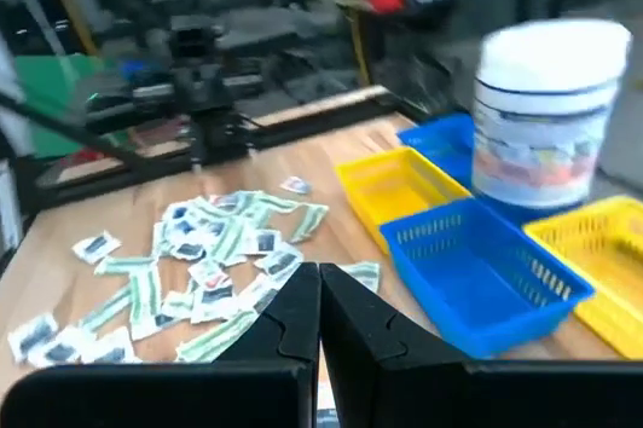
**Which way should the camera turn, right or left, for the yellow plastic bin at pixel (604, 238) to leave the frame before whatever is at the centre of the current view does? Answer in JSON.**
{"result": "left"}

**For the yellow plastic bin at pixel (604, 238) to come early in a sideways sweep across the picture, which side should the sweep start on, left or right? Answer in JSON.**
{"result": "right"}

